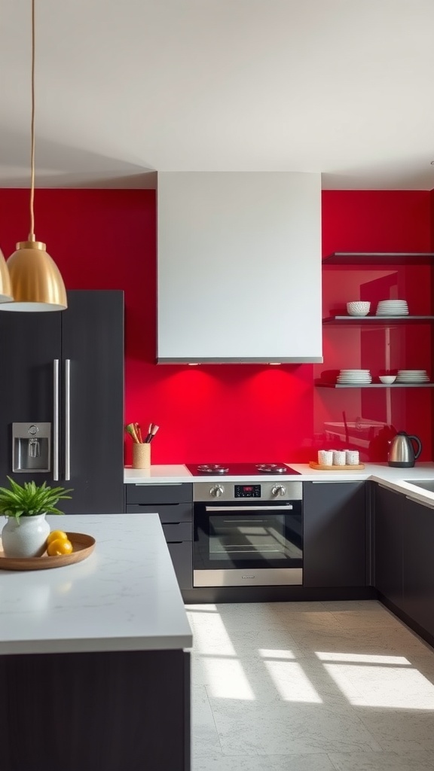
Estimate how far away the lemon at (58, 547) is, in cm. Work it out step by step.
Edge pixels: (46, 549), (73, 547)
Physical size: about 8.6 cm
Size in the image = sqrt((73 - 46)^2 + (549 - 547)^2) = 27 px
Focal length: about 730 px
Distance = focal length * physical size / size in the image = 730 * 8.6 / 27 = 232.5 cm
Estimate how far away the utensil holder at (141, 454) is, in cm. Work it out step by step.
Edge pixels: (142, 442), (142, 470)
Physical size: about 18.5 cm
Size in the image = 470 - 442 = 28 px
Distance = focal length * physical size / size in the image = 730 * 18.5 / 28 = 482.3 cm
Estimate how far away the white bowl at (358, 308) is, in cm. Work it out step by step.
Edge pixels: (346, 308), (370, 308)
Physical size: about 16.2 cm
Size in the image = 370 - 346 = 24 px
Distance = focal length * physical size / size in the image = 730 * 16.2 / 24 = 492.8 cm
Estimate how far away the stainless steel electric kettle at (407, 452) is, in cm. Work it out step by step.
Edge pixels: (404, 431), (404, 468)
Physical size: about 24.9 cm
Size in the image = 468 - 431 = 37 px
Distance = focal length * physical size / size in the image = 730 * 24.9 / 37 = 491.3 cm
